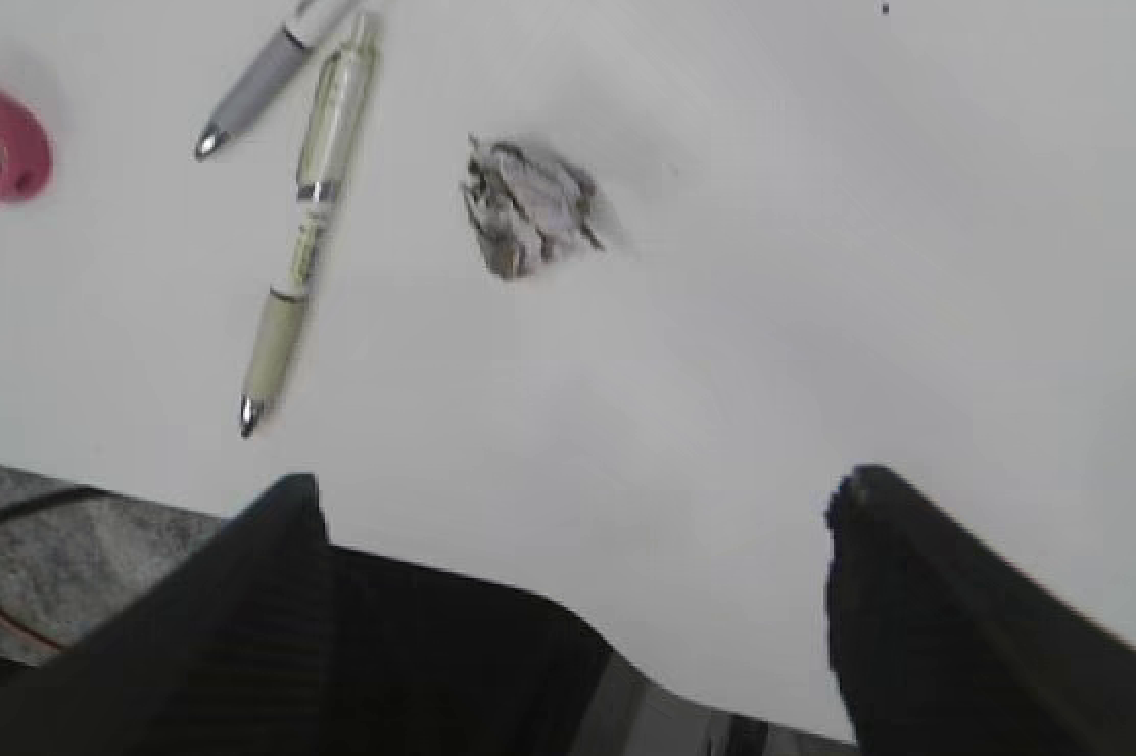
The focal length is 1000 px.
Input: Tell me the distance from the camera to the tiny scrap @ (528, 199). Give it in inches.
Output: 11.4in
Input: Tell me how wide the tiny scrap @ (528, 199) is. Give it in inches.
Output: 1.6in
